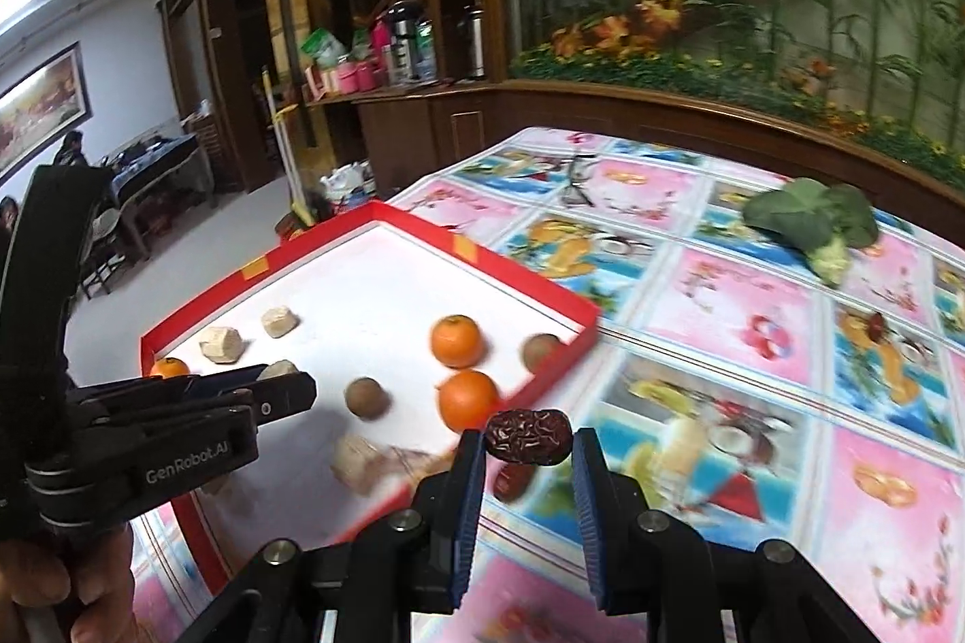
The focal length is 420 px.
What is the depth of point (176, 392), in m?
0.14
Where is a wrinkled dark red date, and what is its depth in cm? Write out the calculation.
Position in the image: (516, 436)
Endpoints: (484, 436), (571, 438)
Size in pixels = √((571 − 484)² + (438 − 436)²) = 87 px
Actual size ≈ 2.4 cm
Depth = focal length × actual size ÷ size in pixels = 420 × 2.4 ÷ 87 = 11.6 cm
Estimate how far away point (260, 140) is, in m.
2.72
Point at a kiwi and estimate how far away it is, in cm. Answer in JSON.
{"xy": [365, 397], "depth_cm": 20.5}
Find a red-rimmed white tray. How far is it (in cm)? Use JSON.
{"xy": [373, 277], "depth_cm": 31.1}
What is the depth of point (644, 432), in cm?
20.8
